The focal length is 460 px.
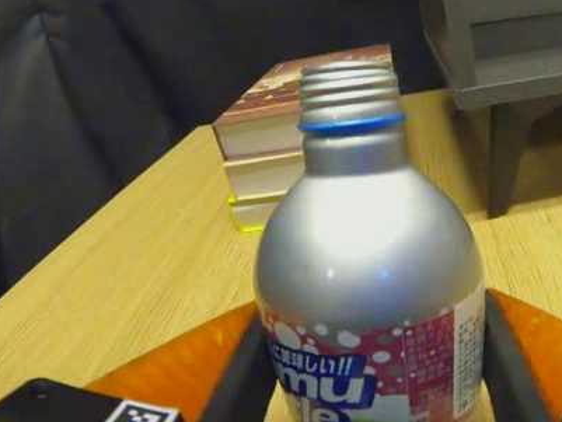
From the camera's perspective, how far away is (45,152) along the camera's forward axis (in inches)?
32.86

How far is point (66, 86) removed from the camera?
0.850m

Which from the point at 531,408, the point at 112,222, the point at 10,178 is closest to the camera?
the point at 531,408

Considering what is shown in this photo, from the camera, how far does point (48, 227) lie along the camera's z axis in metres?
0.850

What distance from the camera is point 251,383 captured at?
0.400 feet

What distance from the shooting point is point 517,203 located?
1.212 ft

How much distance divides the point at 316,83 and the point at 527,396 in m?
0.107

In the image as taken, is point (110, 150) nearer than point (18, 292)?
No

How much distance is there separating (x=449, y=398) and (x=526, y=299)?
192 millimetres

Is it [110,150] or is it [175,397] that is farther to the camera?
[110,150]

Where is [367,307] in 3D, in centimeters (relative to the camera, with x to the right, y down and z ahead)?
(2.0, 2.7, 10.5)

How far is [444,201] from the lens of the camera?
0.386 feet

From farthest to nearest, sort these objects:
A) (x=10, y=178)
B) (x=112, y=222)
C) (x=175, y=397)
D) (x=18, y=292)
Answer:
(x=10, y=178) → (x=112, y=222) → (x=18, y=292) → (x=175, y=397)

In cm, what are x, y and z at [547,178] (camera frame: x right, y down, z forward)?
(25.5, -2.5, 37.9)

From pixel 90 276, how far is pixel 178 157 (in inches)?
13.28

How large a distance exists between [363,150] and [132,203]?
0.517 meters

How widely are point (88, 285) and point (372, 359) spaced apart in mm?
378

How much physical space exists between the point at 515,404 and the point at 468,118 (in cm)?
54.6

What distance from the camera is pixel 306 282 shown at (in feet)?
0.367

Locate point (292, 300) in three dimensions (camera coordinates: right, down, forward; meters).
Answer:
(0.002, 0.027, 0.115)

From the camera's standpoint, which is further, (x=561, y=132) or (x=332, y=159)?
(x=561, y=132)

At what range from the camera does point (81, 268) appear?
449 mm

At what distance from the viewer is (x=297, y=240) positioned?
0.382 feet
